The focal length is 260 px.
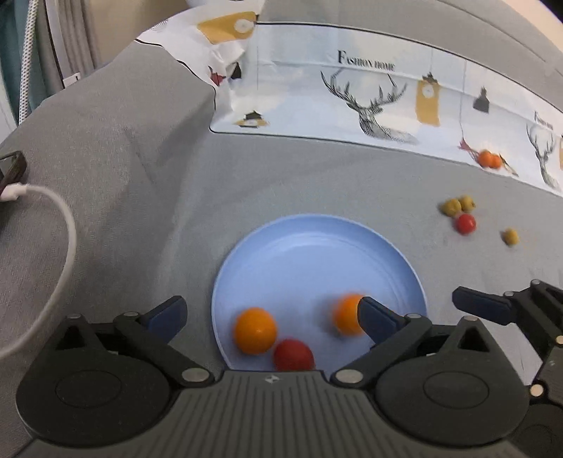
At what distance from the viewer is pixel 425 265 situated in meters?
0.270

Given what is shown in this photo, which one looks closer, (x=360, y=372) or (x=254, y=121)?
(x=360, y=372)

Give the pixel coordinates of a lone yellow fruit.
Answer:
(510,237)

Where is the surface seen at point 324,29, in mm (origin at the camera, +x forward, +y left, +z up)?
(391, -98, 404)

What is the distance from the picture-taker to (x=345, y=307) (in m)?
0.210

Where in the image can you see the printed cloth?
(369,88)

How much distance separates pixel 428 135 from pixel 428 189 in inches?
7.27

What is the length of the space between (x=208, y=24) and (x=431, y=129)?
0.493m

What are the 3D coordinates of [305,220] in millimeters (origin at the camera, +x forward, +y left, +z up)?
(269, -32, 16)

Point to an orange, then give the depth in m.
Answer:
(255, 330), 0.190 m

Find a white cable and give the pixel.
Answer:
(72, 241)

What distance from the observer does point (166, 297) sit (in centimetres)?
23.1

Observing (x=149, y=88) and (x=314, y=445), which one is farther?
(x=149, y=88)

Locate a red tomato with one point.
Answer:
(294, 356)

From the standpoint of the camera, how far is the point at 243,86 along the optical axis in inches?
18.73

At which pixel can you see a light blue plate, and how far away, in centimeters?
[317,226], 27.1 centimeters

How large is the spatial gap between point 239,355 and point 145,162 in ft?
0.602

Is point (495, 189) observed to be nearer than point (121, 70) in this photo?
No

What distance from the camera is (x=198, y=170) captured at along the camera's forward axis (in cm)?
33.5

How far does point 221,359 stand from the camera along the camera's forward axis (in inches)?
7.70

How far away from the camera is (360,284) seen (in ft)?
0.798

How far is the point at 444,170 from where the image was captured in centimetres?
39.0

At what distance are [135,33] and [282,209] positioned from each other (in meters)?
0.733
